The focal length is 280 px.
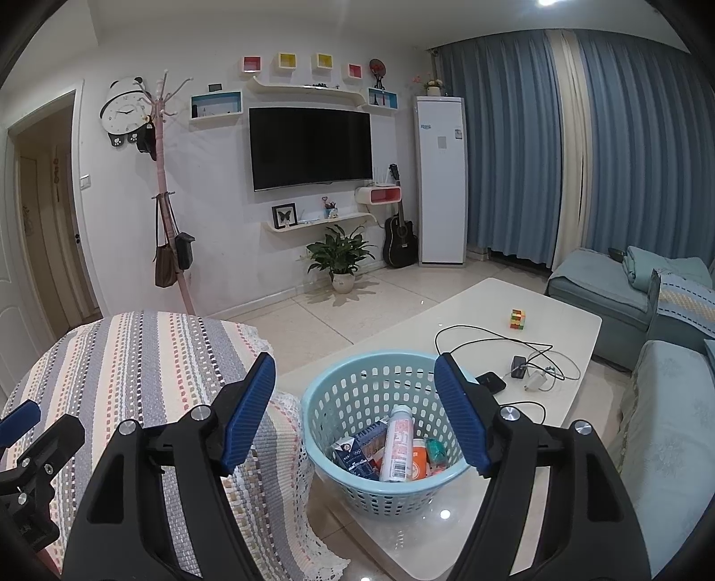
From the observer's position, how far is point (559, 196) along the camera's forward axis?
71.46 inches

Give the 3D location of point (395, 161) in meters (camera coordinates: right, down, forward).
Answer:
(0.368, -1.260, 2.452)

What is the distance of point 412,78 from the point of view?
7.348 feet

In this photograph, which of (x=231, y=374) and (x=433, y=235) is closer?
(x=231, y=374)

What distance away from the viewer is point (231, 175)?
163.0cm

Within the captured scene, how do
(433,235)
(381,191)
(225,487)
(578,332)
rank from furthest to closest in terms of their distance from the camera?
1. (433,235)
2. (381,191)
3. (578,332)
4. (225,487)

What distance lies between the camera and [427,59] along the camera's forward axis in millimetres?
2248

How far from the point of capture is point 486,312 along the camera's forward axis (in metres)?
1.034

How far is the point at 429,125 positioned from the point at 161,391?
2.649 meters

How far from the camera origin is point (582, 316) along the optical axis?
900 millimetres

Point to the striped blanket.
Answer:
[148, 358]

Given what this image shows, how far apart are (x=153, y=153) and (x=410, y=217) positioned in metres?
2.365

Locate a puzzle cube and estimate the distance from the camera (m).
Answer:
(517, 318), 0.902 m

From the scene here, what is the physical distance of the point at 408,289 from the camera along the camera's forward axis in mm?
2215

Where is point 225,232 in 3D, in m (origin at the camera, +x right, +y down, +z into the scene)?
(-0.919, -0.408, 1.727)

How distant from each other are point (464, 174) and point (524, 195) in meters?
0.602

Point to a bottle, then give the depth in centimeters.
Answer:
[397, 443], 38.1 centimeters

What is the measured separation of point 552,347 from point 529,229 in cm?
182.8

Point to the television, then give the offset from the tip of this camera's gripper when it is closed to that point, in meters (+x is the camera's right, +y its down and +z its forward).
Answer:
(311, 148), offset (-0.351, -1.107, 1.722)

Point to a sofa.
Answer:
[599,286]

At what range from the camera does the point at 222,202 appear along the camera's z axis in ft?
5.409

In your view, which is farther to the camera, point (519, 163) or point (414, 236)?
point (414, 236)

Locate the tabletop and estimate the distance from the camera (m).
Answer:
(474,309), 1.074 m
